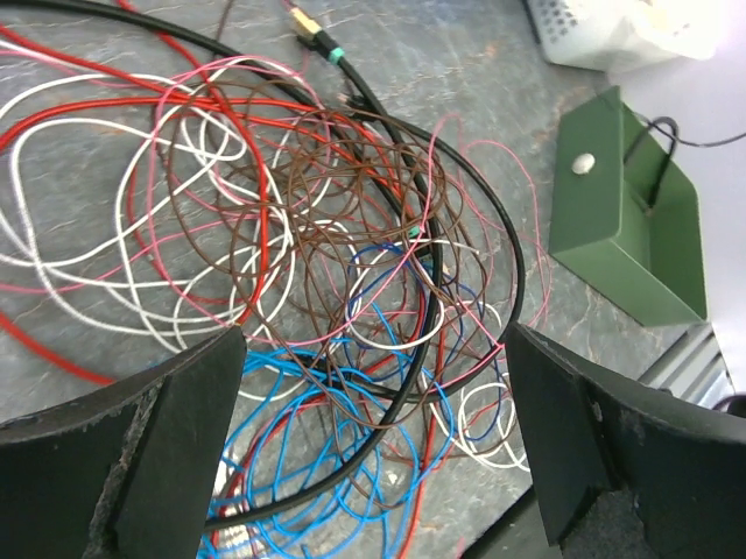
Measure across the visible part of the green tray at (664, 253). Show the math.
True size ≈ 23.5 cm
Edges: (612, 89), (630, 315)
Apparent size = √((630 − 612)² + (315 − 89)²) = 227 px
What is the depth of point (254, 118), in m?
0.261
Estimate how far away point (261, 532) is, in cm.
21.2
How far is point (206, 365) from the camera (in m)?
0.118
